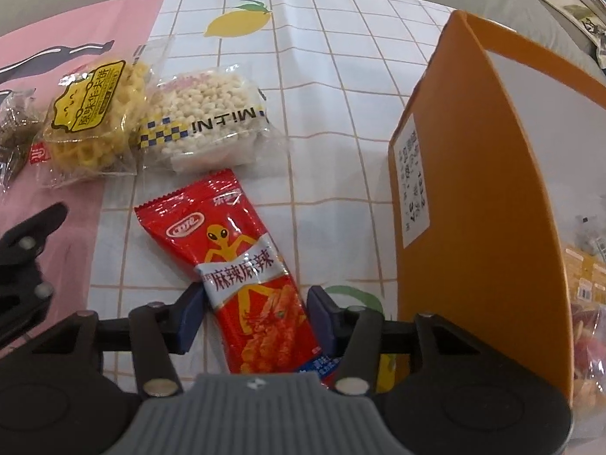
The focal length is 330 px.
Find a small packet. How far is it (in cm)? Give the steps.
Position in the image: (205, 120)
Edges: (140, 131), (267, 110)
Size in pixels = √((267 − 140)² + (131 − 110)²) = 129 px
Actual size ≈ 7.9 cm
Distance = focal length × actual size / size in pixels = 330 × 7.9 / 129 = 20.2 cm
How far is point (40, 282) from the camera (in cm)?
11.4
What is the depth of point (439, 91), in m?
0.126
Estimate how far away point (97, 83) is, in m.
0.179
